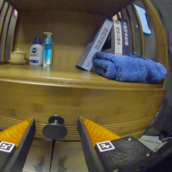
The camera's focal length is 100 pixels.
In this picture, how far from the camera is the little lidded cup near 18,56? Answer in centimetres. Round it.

About 35 cm

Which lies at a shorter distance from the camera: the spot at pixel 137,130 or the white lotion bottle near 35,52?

The spot at pixel 137,130

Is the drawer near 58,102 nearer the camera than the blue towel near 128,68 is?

Yes

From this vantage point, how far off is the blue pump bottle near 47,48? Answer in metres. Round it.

About 0.40 m

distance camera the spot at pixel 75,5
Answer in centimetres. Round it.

About 37 cm

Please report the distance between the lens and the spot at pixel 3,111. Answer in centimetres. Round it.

About 14 cm

